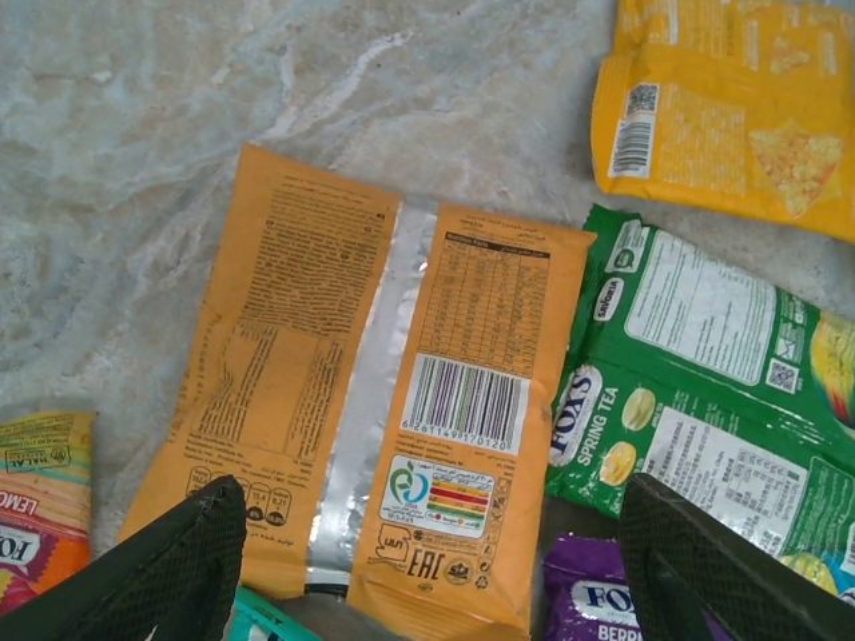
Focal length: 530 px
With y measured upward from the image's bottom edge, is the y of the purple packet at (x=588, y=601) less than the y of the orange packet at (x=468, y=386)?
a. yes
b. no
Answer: a. yes
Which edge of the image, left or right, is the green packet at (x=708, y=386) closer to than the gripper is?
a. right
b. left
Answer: a. right
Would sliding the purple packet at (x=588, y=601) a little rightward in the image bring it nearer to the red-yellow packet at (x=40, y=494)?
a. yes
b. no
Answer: b. no
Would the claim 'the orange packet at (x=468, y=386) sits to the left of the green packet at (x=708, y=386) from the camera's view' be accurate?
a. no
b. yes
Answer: b. yes
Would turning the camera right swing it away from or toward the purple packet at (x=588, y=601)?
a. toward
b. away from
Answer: a. toward
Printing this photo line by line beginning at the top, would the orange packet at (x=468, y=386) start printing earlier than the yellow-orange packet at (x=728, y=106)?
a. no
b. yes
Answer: a. no
